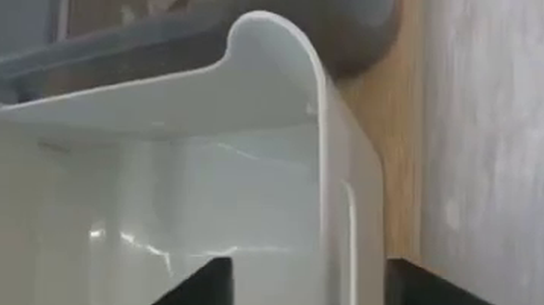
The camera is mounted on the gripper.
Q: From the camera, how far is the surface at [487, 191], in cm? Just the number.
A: 21.2
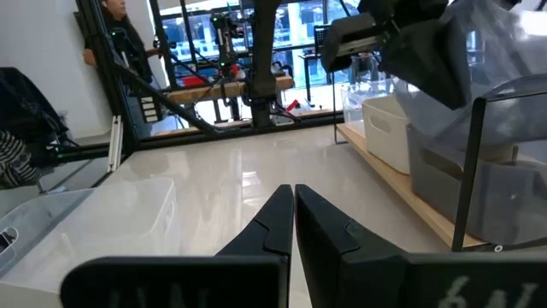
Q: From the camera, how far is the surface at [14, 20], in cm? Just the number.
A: 263.8
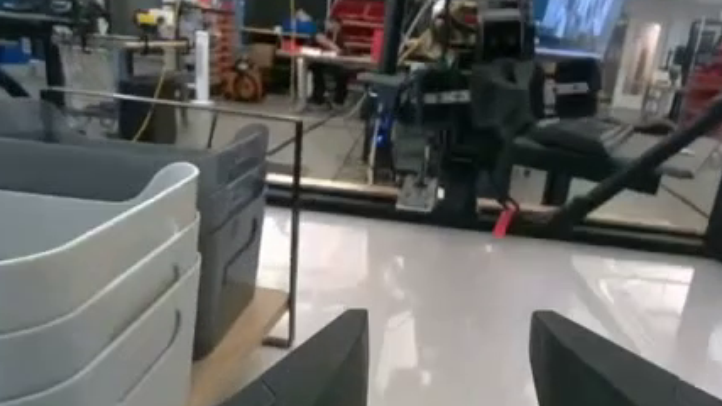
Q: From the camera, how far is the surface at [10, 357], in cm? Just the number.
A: 19.5
